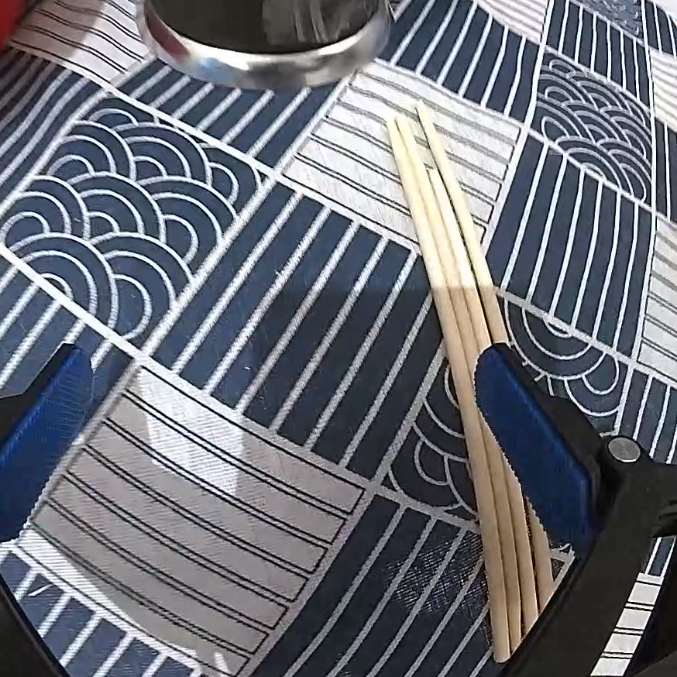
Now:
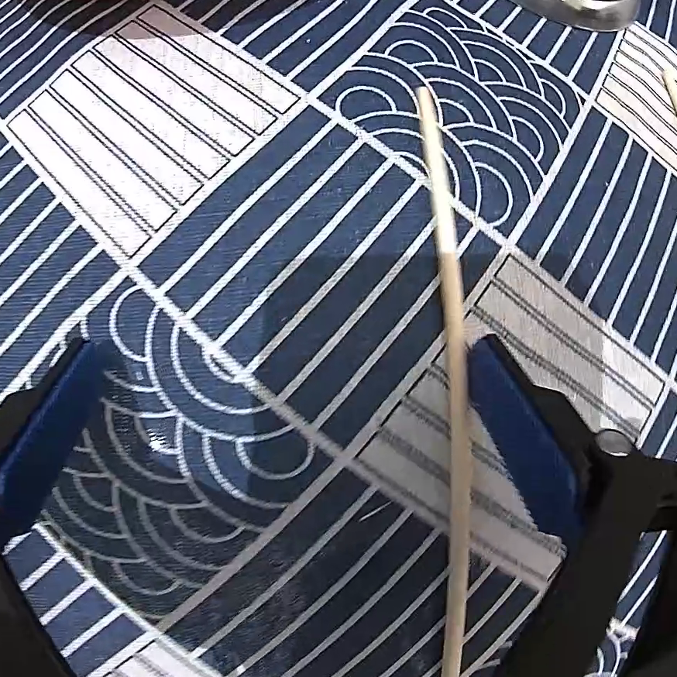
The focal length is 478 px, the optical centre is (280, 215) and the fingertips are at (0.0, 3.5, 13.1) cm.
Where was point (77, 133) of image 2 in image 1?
out of view
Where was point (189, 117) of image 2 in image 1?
out of view
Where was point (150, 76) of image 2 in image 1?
out of view
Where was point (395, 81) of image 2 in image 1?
[52, 202]
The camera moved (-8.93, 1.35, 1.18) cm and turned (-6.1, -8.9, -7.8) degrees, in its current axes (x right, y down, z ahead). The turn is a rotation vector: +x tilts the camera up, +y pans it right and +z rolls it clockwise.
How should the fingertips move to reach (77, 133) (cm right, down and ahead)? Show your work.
Same point in image 1: out of view, so can't triangulate
Depth by eye ≈ 14.3 cm
Right of the camera ≈ -6.6 cm
Down from the camera ≈ -2.6 cm
From the fingertips = (right, down, depth) − fingertips = (-6.6, -2.6, 14.3) − (0.0, 3.5, 13.1) = (-6.6, -6.1, 1.2) cm
Is that point where the fingertips would close? no
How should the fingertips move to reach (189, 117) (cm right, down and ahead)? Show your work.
Same point in image 1: out of view, so can't triangulate
Depth by eye ≈ 14.4 cm
Right of the camera = (x − centre x) × depth ÷ focal length = (189 − 280) × 14.4 ÷ 478 = -2.7 cm
Down from the camera = (y − centre y) × depth ÷ focal length = (117 − 215) × 14.4 ÷ 478 = -3.0 cm
From the fingertips = (right, down, depth) − fingertips = (-2.7, -3.0, 14.4) − (0.0, 3.5, 13.1) = (-2.7, -6.5, 1.3) cm
Is that point where the fingertips would close? no
